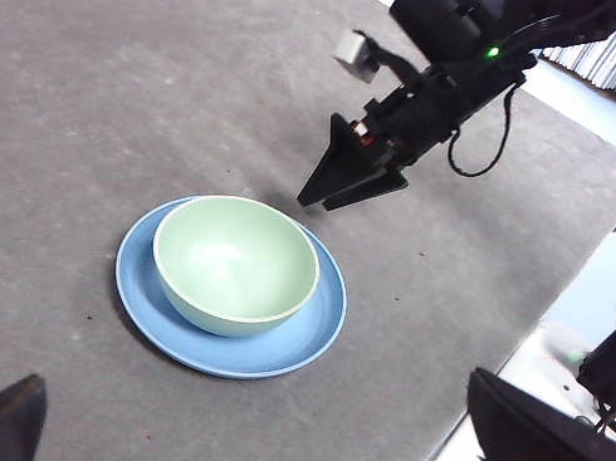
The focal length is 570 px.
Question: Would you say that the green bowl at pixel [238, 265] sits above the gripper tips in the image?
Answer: yes

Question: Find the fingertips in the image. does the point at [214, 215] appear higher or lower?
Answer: higher

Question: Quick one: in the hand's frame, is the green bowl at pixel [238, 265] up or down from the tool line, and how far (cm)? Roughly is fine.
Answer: down: 12

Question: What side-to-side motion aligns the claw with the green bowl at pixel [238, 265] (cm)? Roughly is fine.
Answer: left: 2

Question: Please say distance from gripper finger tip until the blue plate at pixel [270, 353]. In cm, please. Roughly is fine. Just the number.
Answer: 34

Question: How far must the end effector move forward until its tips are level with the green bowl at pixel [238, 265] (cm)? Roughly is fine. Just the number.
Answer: 38

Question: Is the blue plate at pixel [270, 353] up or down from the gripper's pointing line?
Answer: down

